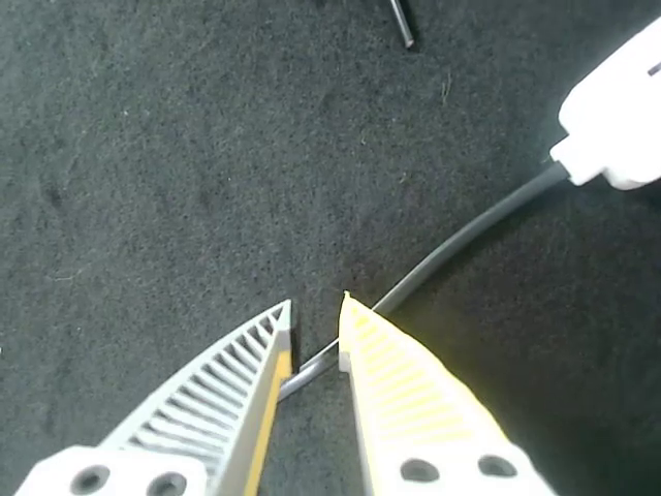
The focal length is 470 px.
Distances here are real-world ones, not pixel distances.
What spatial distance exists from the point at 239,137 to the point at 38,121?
3.35 inches

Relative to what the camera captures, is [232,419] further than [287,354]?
No

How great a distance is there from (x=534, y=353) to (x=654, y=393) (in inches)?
1.12

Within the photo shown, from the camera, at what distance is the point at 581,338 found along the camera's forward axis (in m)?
0.121

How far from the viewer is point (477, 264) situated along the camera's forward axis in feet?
0.425

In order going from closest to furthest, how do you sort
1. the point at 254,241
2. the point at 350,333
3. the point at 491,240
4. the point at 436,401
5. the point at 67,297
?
the point at 436,401 < the point at 350,333 < the point at 491,240 < the point at 254,241 < the point at 67,297

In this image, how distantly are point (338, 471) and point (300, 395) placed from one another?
0.024m

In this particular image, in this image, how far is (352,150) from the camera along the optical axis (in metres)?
0.142

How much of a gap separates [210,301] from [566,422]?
108mm

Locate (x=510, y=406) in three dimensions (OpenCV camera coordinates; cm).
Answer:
(5.1, 4.4, 12.5)

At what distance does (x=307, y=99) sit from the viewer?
0.484 ft

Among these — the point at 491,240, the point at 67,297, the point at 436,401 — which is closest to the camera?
the point at 436,401

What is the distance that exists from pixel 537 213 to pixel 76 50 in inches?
6.66

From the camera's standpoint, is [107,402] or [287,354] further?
[107,402]

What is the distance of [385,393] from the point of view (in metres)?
0.088

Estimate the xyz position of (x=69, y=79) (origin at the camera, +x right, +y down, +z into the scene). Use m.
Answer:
(-0.093, -0.061, 0.176)

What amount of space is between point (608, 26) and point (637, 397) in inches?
3.76

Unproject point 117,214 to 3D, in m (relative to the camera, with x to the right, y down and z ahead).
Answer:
(-0.071, -0.010, 0.166)

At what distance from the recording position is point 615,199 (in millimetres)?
120

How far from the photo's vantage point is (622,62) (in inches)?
4.02

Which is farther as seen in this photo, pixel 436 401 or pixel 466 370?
pixel 466 370

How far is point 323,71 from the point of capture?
0.146m

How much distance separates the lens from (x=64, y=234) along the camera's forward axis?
173mm
